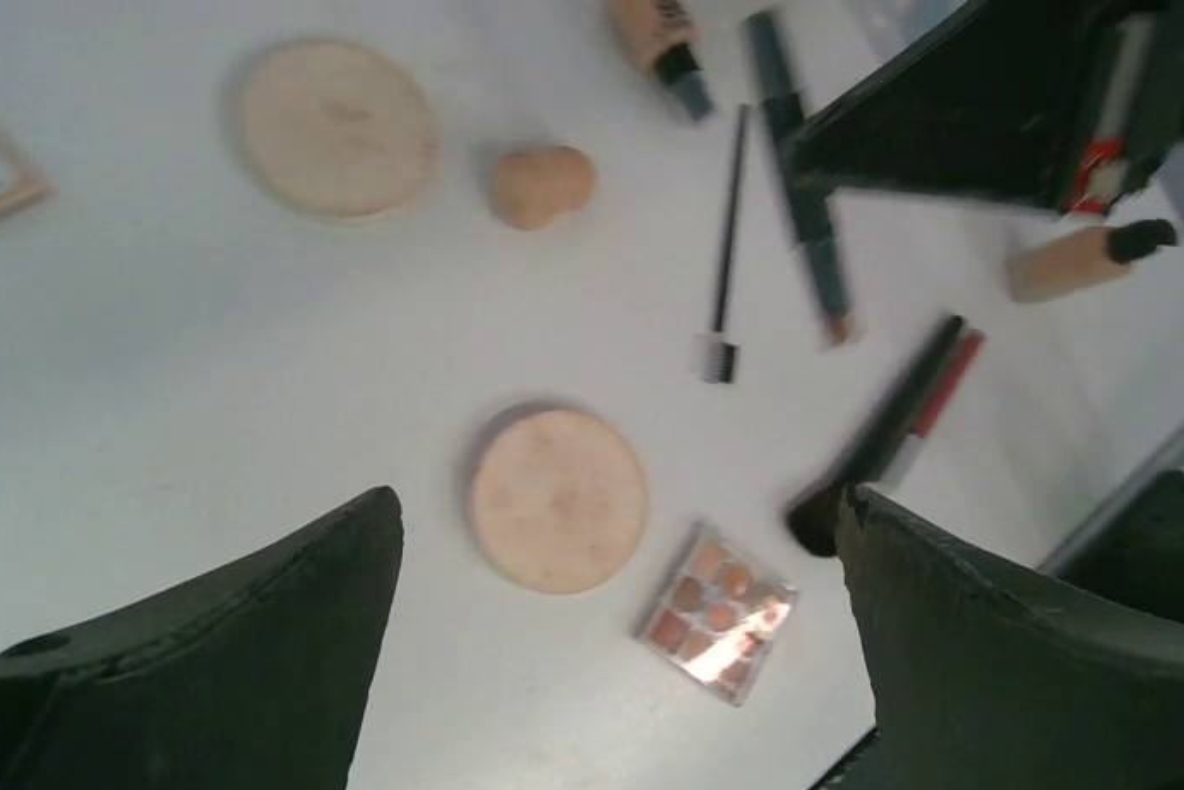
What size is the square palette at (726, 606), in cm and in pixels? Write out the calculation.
Real span ~ 6.8 cm
Edges: (687, 671), (754, 561)
Span in the image = sqrt((754 - 687)**2 + (671 - 561)**2) = 129 px
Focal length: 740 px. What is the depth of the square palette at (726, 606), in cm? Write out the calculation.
Distance = focal length * real span / span in the image = 740 * 6.8 / 129 = 39.0 cm
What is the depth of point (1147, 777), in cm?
6.1
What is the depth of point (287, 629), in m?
0.099
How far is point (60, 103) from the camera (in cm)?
31.7
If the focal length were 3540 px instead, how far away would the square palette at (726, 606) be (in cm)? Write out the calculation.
Distance = focal length * real span / span in the image = 3540 * 6.8 / 129 = 186.6 cm
